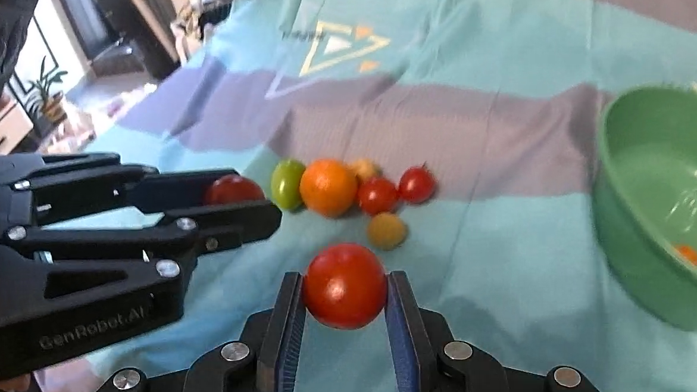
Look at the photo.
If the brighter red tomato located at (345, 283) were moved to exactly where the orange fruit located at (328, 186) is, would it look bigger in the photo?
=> no
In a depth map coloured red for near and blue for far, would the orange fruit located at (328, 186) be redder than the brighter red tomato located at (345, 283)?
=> no
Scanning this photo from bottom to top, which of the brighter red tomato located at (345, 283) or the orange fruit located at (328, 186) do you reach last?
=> the orange fruit
